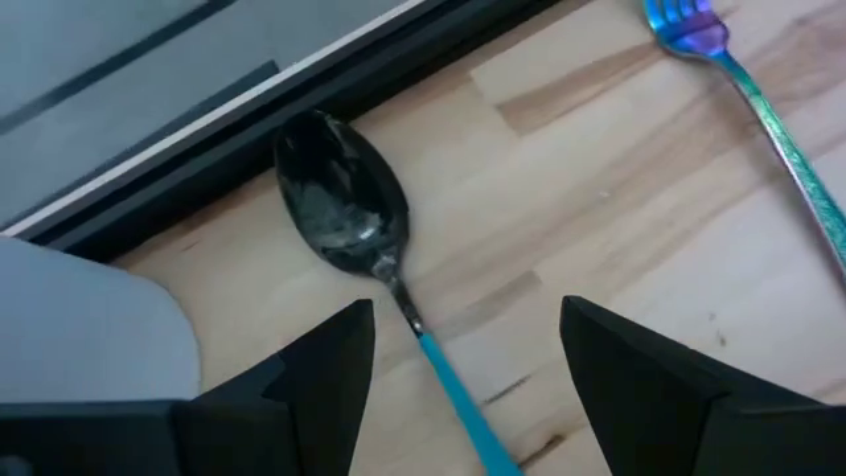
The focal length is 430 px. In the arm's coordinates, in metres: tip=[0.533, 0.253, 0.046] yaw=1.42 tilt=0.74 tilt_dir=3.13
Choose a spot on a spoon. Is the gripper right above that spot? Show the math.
Spoon: at (346, 209)
Going straight down, the gripper lands at: (472, 342)
Offset right in the image ≈ -0.042 m
Offset up in the image ≈ 0.046 m
Image right, in the arm's axes = (cos(yaw), sin(yaw)) = (cos(1.42), sin(1.42)) = (0.150, 0.989)
Image up, in the arm's axes = (-sin(yaw), cos(yaw)) = (-0.989, 0.150)
Move = offset right · image right + offset up · image up = -0.042 · (0.150, 0.989) + 0.046 · (-0.989, 0.150) = (-0.052, -0.035) m
Target = tip + move = (0.533, 0.253) + (-0.052, -0.035) = (0.481, 0.218) m
Length of the move = √((-0.052)² + (-0.035)²) = 0.063 m
Lined up (within 0.02 m)? 0.063 ≥ 0.02, so no
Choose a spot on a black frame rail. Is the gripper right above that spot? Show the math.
Black frame rail: at (198, 172)
Going straight down, the gripper lands at: (472, 342)
Offset right in the image ≈ -0.110 m
Offset up in the image ≈ 0.069 m
Image right, in the arm's axes = (cos(yaw), sin(yaw)) = (cos(1.42), sin(1.42)) = (0.150, 0.989)
Image up, in the arm's axes = (-sin(yaw), cos(yaw)) = (-0.989, 0.150)
Move = offset right · image right + offset up · image up = -0.110 · (0.150, 0.989) + 0.069 · (-0.989, 0.150) = (-0.085, -0.098) m
Target = tip + move = (0.533, 0.253) + (-0.085, -0.098) = (0.448, 0.155) m
Length of the move = √((-0.085)² + (-0.098)²) = 0.130 m
Lined up (within 0.02 m)? 0.130 ≥ 0.02, so no
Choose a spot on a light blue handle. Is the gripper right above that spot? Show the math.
Light blue handle: at (456, 397)
Going straight down, the gripper lands at: (472, 342)
Offset right in the image ≈ -0.005 m
Offset up in the image ≈ -0.019 m
Image right, in the arm's axes = (cos(yaw), sin(yaw)) = (cos(1.42), sin(1.42)) = (0.150, 0.989)
Image up, in the arm's axes = (-sin(yaw), cos(yaw)) = (-0.989, 0.150)
Move = offset right · image right + offset up · image up = -0.005 · (0.150, 0.989) + (-0.019) · (-0.989, 0.150) = (0.018, -0.008) m
Target = tip + move = (0.533, 0.253) + (0.018, -0.008) = (0.551, 0.245) m
Length of the move = √(0.018² + (-0.008)²) = 0.01970 m
Lined up (within 0.02 m)? 0.01970 < 0.02, so yes
